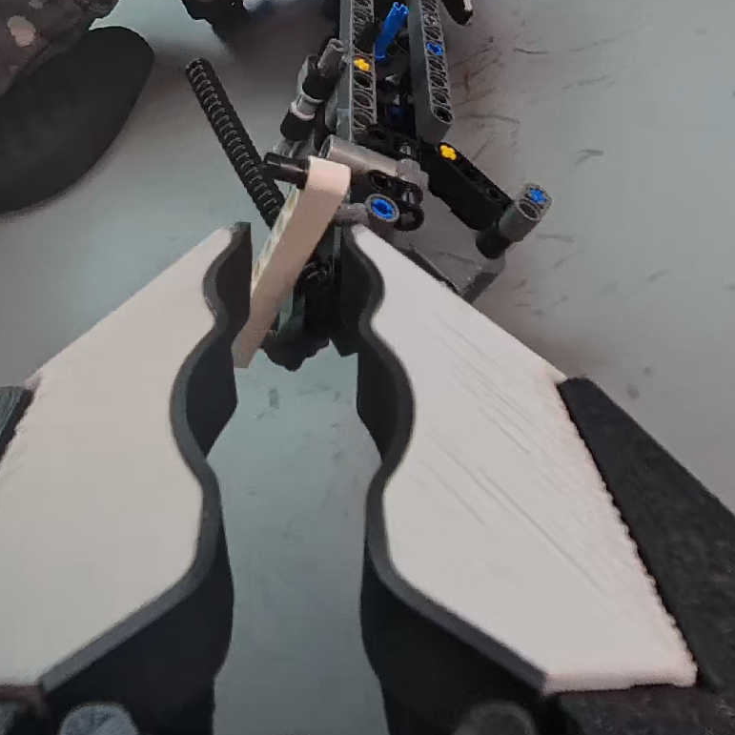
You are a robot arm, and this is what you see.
Let me know the depth of the surface at (650, 256).
a) 210 millimeters
b) 36 millimeters
c) 117 millimeters
d) 65 millimeters
a)
Distance, the surface at (698, 585) to the surface at (651, 259)?
a) 150 millimeters
b) 91 millimeters
a)
I need to know: is the surface at (711, 124) over 100 millimeters from the camera?
a) Yes
b) No
a)
Less than 300 millimeters from the camera: is that where the surface at (602, 273) is?
a) Yes
b) No
a)
